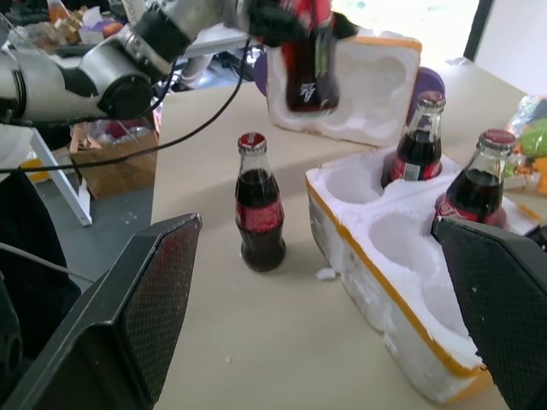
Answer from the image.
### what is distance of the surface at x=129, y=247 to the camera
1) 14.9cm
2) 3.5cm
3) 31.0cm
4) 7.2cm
4) 7.2cm

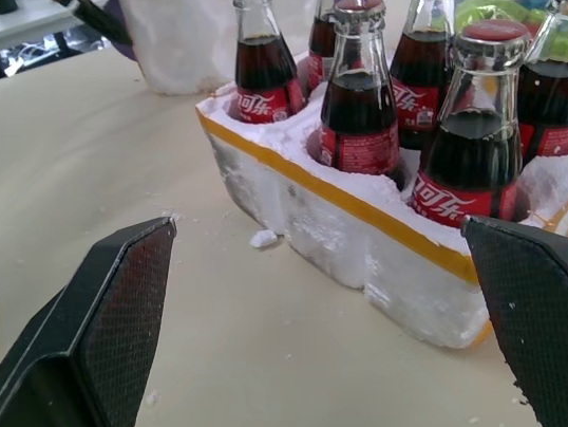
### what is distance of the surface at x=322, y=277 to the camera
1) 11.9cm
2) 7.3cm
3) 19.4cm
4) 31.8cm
4) 31.8cm

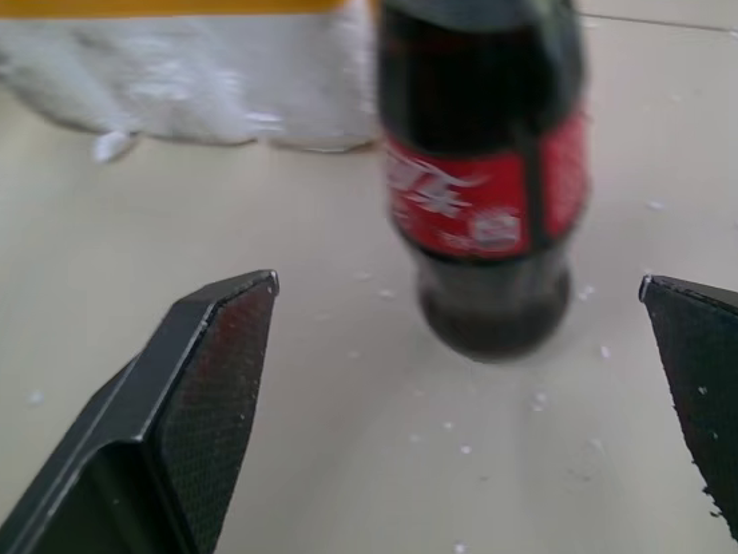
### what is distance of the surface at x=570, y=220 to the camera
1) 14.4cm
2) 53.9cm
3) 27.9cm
1) 14.4cm

